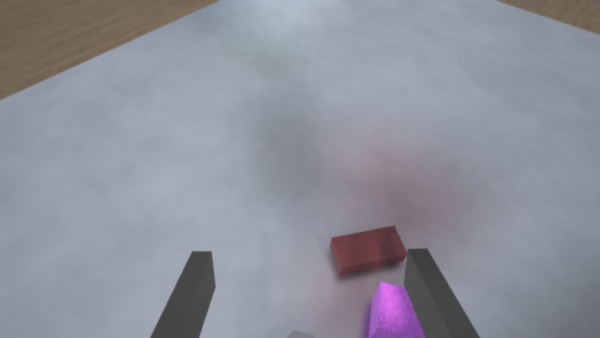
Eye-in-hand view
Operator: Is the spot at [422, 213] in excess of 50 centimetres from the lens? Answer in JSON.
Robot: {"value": false}
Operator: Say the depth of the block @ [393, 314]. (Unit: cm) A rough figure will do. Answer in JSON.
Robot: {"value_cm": 26}
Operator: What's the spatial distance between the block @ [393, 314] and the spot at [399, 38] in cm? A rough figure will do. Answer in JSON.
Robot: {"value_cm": 45}
